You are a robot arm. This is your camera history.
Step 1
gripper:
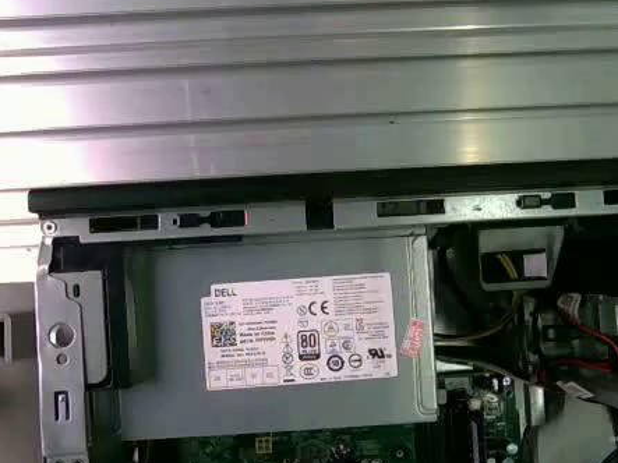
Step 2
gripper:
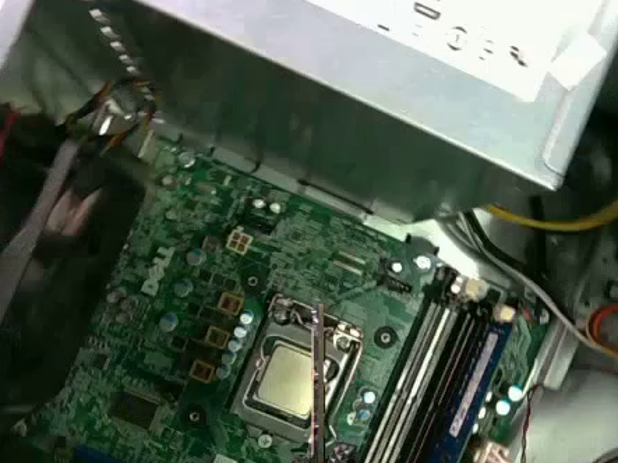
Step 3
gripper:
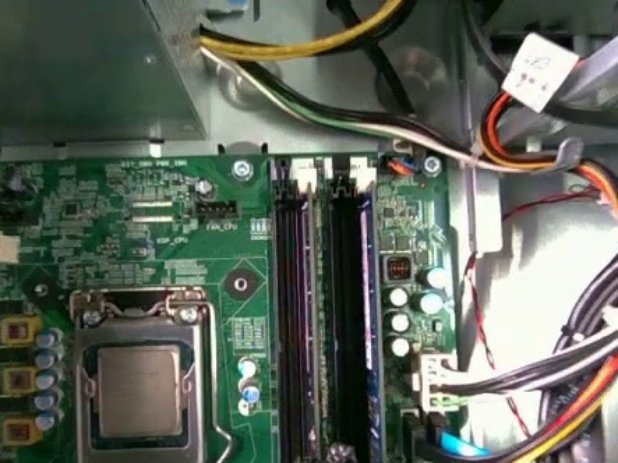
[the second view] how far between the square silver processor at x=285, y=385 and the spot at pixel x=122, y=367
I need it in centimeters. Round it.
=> I'd say 8 centimetres.
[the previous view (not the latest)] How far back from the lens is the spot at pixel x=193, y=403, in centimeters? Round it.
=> 28 centimetres, roughly.
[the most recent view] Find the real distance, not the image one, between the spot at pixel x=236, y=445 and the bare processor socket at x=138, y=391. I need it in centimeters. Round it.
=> The distance is about 4 centimetres.
